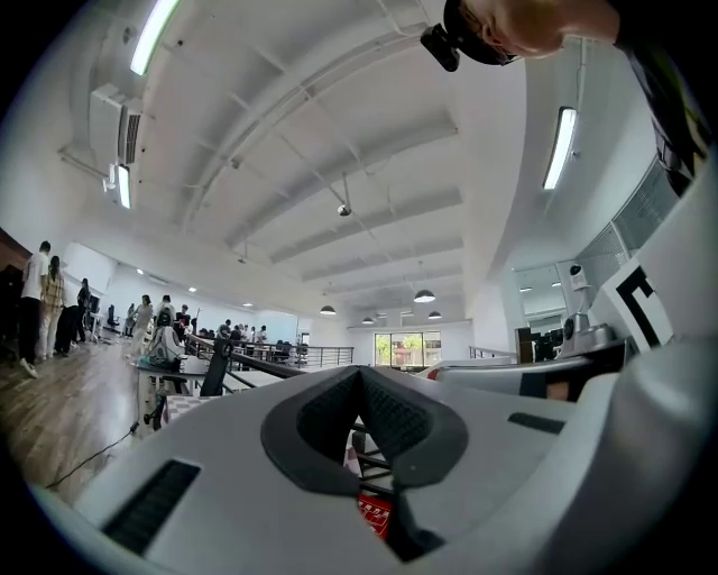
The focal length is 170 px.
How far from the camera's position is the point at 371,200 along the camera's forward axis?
118.61 inches

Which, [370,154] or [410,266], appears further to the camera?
[410,266]

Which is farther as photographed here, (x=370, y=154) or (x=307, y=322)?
(x=307, y=322)

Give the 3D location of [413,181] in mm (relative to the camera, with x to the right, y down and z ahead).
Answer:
(954, -1769, 2526)

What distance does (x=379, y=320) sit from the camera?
6685 millimetres

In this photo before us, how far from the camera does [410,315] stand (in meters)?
6.446

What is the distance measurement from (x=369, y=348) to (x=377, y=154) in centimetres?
613.5

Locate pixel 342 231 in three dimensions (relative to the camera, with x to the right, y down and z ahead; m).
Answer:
(-0.337, -1.276, 3.889)

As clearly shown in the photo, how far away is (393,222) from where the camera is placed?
342.2 centimetres

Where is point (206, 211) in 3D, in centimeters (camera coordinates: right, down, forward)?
(-336.5, -166.6, 288.4)

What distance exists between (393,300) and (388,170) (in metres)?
5.057

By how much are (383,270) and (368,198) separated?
107.74 inches

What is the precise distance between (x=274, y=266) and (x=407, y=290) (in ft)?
15.834

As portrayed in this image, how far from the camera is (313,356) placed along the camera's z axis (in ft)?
20.245

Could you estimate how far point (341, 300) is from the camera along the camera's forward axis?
22.619 ft

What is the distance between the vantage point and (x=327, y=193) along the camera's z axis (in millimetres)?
2604

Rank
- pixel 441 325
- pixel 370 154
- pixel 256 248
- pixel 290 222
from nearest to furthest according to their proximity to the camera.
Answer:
pixel 370 154, pixel 290 222, pixel 256 248, pixel 441 325

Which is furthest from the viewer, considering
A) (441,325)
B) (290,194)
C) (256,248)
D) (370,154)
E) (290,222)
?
(441,325)

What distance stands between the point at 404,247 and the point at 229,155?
13.697 ft

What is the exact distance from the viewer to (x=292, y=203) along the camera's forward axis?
2.820 meters

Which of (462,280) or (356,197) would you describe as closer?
(356,197)

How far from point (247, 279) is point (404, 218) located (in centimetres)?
465.9

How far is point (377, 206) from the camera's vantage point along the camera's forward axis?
10.331ft
